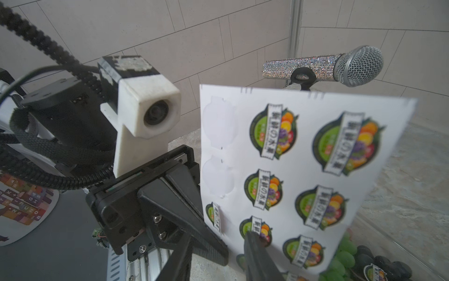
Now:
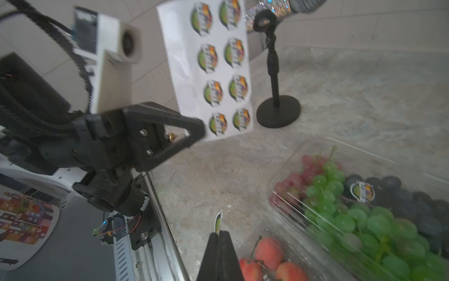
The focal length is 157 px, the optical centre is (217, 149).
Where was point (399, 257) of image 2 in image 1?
out of view
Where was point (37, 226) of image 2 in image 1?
[35, 208]
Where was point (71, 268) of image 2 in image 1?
[61, 261]
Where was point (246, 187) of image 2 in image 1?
hidden
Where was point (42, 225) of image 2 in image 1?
[40, 208]
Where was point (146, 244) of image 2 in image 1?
[142, 258]
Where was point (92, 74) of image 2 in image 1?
moved
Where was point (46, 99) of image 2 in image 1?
moved
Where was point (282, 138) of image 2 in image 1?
hidden
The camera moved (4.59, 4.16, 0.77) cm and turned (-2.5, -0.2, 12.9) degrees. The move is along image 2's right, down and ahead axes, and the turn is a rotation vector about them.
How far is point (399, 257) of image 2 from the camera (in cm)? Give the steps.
Same point in image 1: out of view, so can't triangulate
Estimated depth ~ 16.3 cm
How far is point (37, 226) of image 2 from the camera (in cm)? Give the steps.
Same point in image 1: (35, 208)
Lens distortion: small, but non-square pixels can throw off triangulation
Estimated depth ~ 46.3 cm
